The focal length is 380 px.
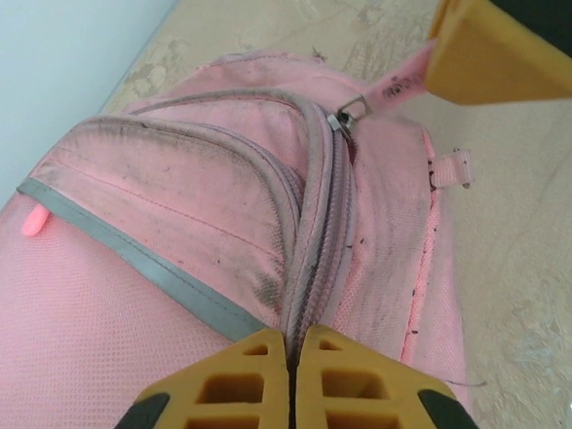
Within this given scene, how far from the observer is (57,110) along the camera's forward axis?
0.498 m

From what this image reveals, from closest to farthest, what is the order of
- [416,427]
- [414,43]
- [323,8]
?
[416,427] < [414,43] < [323,8]

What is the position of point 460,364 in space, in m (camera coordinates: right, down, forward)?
(0.085, 0.073, 0.185)

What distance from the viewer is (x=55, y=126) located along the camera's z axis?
0.498 metres

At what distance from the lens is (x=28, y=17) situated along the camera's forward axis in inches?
17.72

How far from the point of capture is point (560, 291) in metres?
0.181

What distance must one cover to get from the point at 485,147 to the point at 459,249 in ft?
0.223

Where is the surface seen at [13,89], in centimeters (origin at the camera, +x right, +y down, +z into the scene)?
(-32.6, -15.0, 45.2)

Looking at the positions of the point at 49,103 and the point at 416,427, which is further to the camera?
the point at 49,103

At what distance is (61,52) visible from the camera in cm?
48.7

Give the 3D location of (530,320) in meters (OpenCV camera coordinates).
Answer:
(0.117, 0.051, 0.182)

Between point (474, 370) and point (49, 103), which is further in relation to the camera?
point (49, 103)

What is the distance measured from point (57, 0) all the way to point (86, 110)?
0.135m

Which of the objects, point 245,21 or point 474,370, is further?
point 245,21

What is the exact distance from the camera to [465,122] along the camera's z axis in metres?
0.243

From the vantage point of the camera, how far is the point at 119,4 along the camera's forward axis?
0.535 metres

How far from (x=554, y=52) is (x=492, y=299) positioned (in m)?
0.156

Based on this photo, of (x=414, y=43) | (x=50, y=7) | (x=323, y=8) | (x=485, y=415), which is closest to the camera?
(x=485, y=415)

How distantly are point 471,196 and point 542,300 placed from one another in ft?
0.218

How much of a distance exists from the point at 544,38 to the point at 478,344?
0.530 feet

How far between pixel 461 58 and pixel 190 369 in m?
0.083

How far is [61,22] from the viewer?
480mm

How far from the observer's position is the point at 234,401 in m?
0.075
